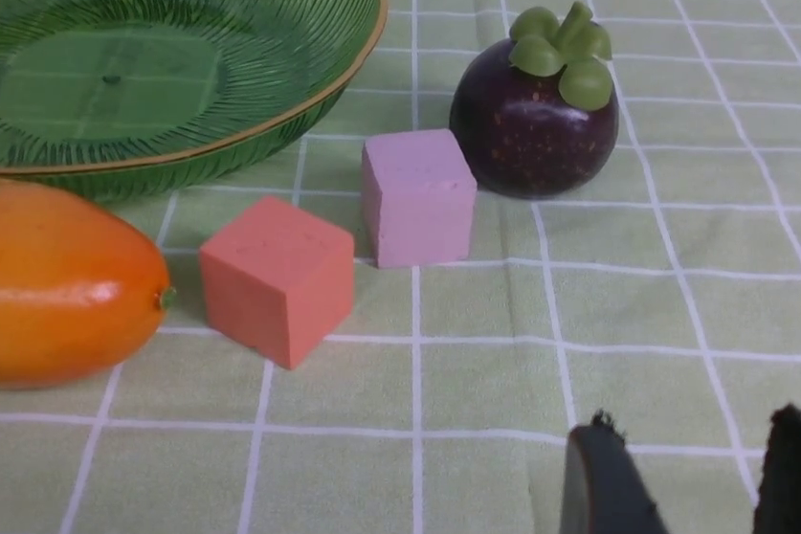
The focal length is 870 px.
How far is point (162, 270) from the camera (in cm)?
25.6
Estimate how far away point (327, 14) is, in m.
0.41
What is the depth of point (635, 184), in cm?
35.0
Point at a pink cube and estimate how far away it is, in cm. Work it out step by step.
Position in the image: (418, 183)
Endpoints: (414, 131), (424, 264)
Size in the image = √((424 − 414)² + (264 − 131)²) = 133 px
Physical size ≈ 4.8 cm
Distance from the camera = focal length × physical size ÷ size in the image = 870 × 4.8 ÷ 133 = 31.4 cm
